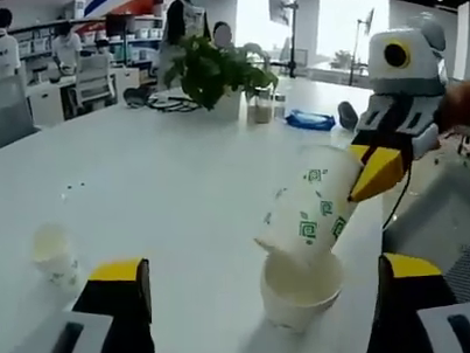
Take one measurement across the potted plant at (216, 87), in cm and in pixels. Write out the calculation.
Real size ≈ 23.0 cm
Edges: (206, 108), (235, 49)
Size in the image = sqrt((235 - 206)^2 + (108 - 49)^2) = 66 px
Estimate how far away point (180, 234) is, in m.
0.36
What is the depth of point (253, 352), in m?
0.19
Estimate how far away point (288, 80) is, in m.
1.99
